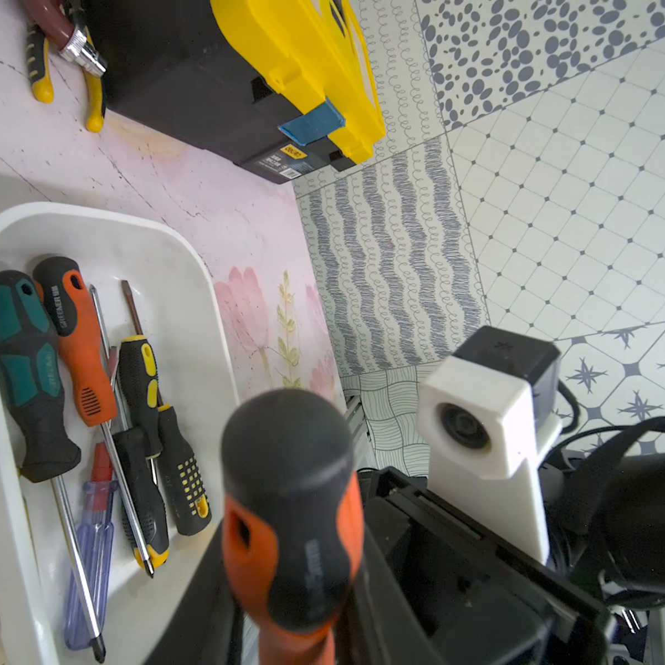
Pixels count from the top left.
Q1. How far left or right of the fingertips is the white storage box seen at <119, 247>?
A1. The lateral offset of the white storage box seen at <119, 247> from the gripper fingertips is 4.7 inches to the left.

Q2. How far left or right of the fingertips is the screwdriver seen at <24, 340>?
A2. The lateral offset of the screwdriver seen at <24, 340> from the gripper fingertips is 5.5 inches to the left.

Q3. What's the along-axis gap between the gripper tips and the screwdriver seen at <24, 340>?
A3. The forward distance from the fingertips along the gripper's pointing direction to the screwdriver seen at <24, 340> is 4.4 inches.

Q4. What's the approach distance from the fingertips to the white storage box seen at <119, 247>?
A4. The forward offset of the white storage box seen at <119, 247> from the gripper's fingertips along the tool axis is 7.9 inches.

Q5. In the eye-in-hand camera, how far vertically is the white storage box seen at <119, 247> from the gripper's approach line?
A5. In the wrist camera image, the vertical offset of the white storage box seen at <119, 247> from the gripper's pointing line is 0.5 inches up.

